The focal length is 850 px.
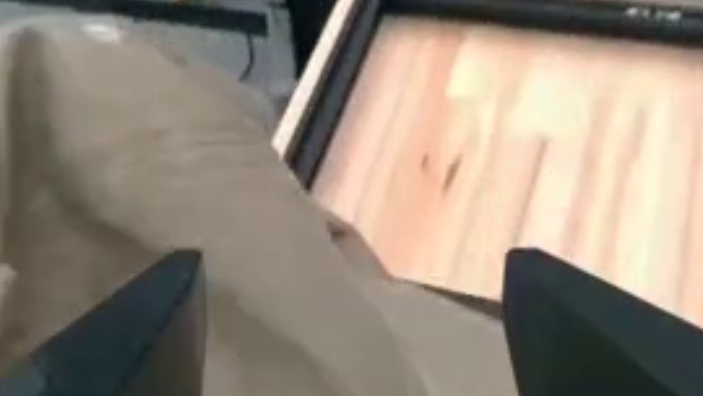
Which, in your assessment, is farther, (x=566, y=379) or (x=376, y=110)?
(x=376, y=110)

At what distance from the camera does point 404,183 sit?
0.540m

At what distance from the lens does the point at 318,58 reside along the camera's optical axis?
24.02 inches

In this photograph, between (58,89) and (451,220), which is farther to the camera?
(451,220)

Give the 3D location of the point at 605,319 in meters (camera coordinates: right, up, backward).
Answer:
(0.025, -0.012, -0.085)

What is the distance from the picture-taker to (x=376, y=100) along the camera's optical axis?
0.584m

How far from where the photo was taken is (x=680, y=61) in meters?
0.567

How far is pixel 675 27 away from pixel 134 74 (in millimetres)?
470

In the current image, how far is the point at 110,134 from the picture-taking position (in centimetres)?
18.5

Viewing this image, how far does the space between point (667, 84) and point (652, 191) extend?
0.283ft

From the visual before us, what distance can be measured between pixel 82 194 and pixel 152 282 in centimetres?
10.2

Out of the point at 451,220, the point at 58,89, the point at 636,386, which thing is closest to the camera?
the point at 636,386

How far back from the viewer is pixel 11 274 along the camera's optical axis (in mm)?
186

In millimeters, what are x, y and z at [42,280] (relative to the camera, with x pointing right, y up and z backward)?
(-71, -19, -191)

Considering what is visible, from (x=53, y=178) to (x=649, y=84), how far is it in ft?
1.508

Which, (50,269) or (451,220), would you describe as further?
(451,220)

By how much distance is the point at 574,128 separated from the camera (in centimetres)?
54.7

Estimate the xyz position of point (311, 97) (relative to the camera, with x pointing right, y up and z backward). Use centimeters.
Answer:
(-2.9, 7.0, -58.4)

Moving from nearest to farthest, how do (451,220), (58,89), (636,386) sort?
(636,386) < (58,89) < (451,220)

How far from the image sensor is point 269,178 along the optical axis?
19.3 cm

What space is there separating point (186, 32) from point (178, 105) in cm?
182.0

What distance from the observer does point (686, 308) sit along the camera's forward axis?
18.49 inches

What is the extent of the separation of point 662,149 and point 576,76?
0.077 m
